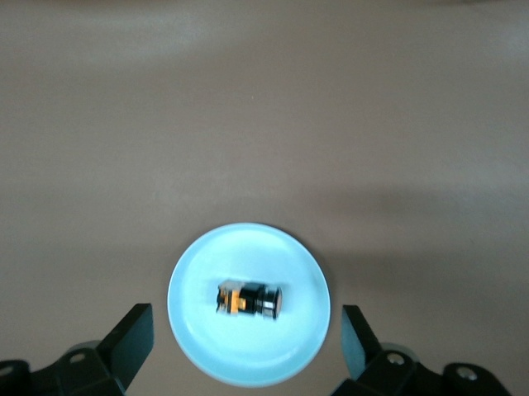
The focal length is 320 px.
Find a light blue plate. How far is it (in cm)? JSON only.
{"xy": [245, 350], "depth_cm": 37.6}
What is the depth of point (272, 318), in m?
0.35
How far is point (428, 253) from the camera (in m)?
0.35
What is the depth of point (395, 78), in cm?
35.5
